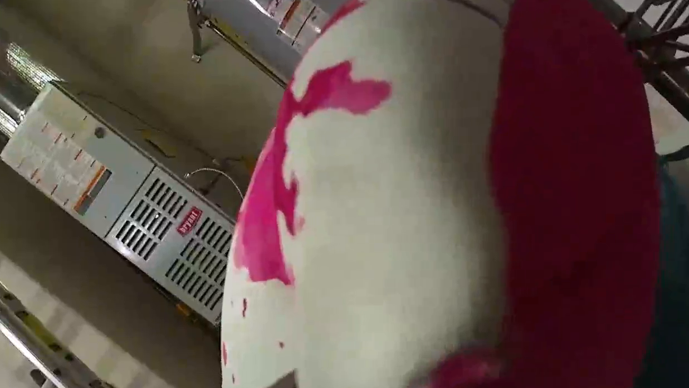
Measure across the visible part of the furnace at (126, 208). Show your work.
Actual size ≈ 36.7 cm
Opposite edges: (101, 240), (164, 163)
Size in the image = sqrt((164 - 101)^2 + (240 - 163)^2) = 99 px
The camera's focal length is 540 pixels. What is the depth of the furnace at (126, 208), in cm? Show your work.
Depth = focal length * actual size / size in the image = 540 * 36.7 / 99 = 200.2 cm
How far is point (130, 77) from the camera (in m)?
2.556
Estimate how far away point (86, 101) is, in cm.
190.0
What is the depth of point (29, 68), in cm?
201.1
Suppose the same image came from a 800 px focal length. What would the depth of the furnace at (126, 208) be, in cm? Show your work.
Depth = focal length * actual size / size in the image = 800 * 36.7 / 99 = 296.6 cm
